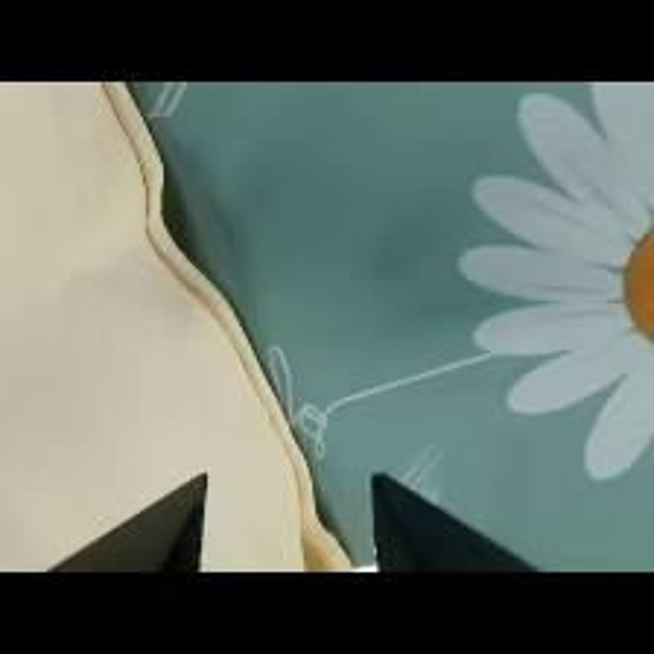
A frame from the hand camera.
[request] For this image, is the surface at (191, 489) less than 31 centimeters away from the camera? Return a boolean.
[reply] true
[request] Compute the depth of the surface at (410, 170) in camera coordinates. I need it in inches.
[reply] about 7.6 inches
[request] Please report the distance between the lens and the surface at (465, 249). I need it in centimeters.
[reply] about 19.5 centimeters
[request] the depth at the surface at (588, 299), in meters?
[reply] about 0.182 meters
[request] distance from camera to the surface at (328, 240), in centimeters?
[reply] about 21.9 centimeters
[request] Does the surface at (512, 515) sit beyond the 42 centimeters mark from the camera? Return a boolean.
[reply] false
